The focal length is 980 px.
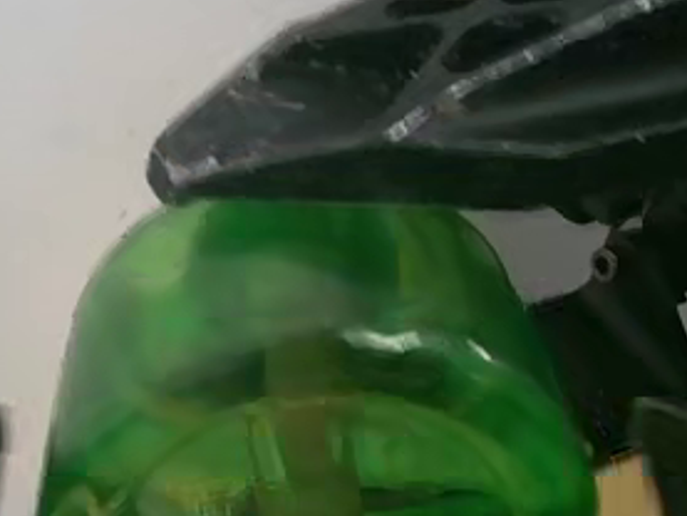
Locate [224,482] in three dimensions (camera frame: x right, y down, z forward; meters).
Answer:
(-0.012, 0.022, 0.093)

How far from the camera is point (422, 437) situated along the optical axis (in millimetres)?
93

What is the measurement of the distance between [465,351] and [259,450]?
0.070ft

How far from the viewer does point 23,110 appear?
1.042 ft

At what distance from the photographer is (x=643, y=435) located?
0.10 metres

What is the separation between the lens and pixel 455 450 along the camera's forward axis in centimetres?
9.4

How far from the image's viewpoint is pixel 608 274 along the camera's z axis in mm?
143

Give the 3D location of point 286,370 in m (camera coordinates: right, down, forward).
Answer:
(-0.005, 0.010, 0.087)

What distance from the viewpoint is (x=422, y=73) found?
0.09 m

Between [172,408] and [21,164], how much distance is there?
25.4 centimetres

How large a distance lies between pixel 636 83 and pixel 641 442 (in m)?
0.04

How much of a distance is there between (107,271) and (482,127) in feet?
0.15

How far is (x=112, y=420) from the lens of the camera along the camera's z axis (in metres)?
0.09

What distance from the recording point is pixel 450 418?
91 mm

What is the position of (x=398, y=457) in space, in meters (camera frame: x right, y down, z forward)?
(0.005, 0.019, 0.095)

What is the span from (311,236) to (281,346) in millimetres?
14

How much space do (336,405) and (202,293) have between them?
0.02 m

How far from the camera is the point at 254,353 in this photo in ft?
0.29
